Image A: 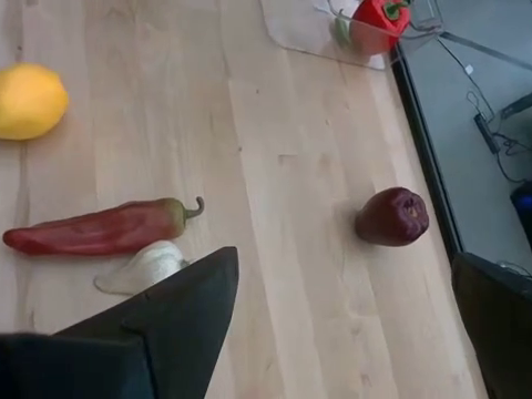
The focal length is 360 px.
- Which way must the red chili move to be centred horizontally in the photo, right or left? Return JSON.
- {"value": "right"}
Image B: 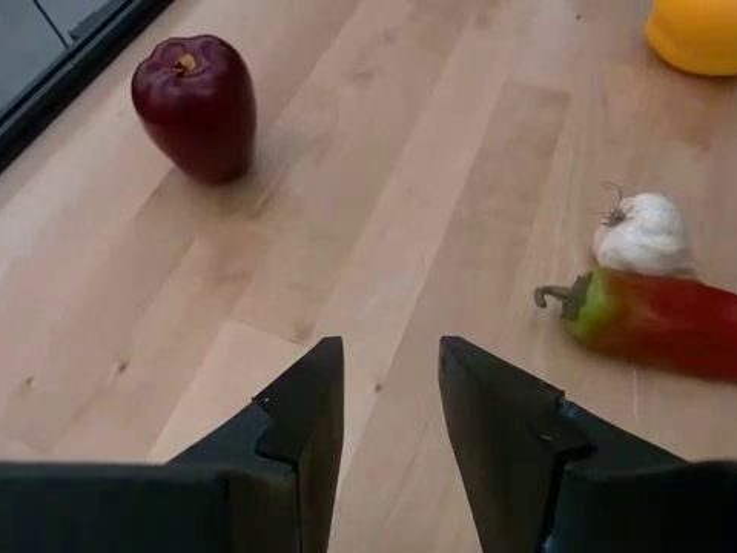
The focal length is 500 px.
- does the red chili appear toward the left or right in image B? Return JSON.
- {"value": "right"}
